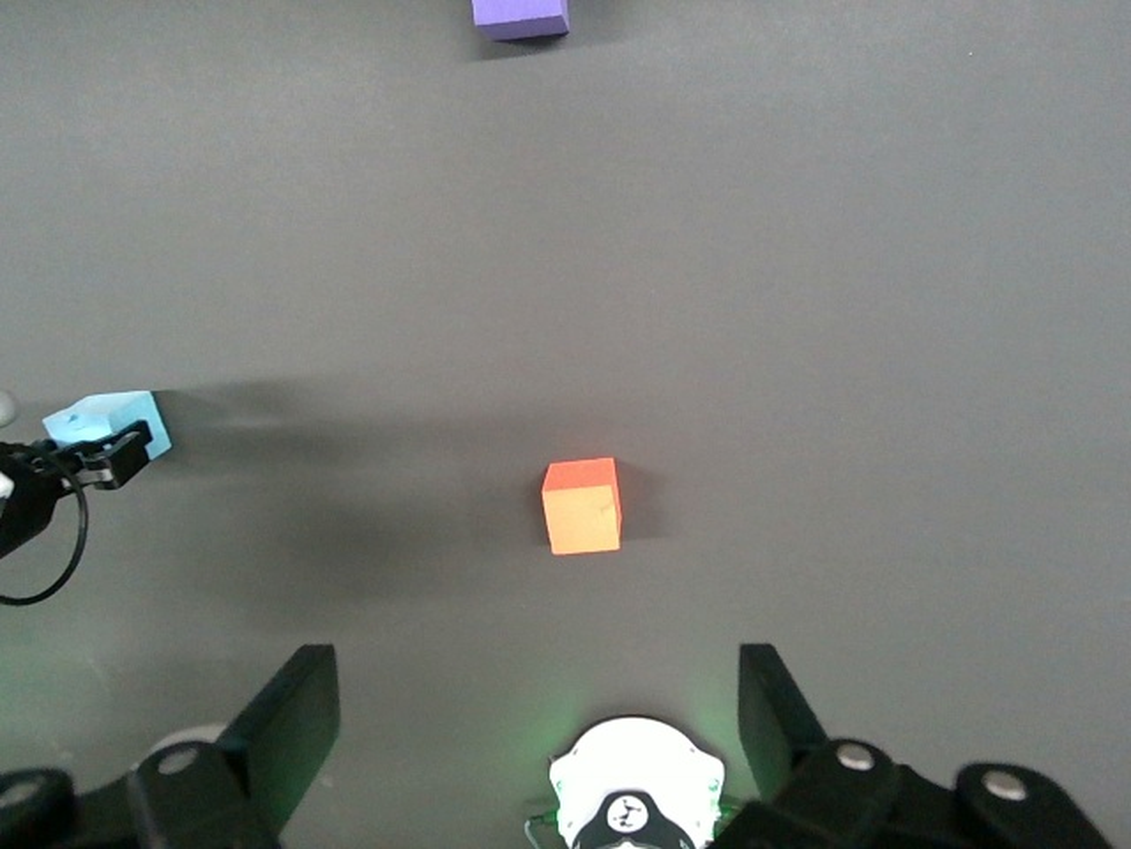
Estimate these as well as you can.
Prompt: To keep a tool well away from the orange block seen at (578, 487), on which side of the blue block seen at (96, 416) should it wait, left or right in the image?
Response: left

Prompt: Tallying items from right to left across the image, does the blue block seen at (96, 416) get tallied before the orange block seen at (578, 487)?
Response: no

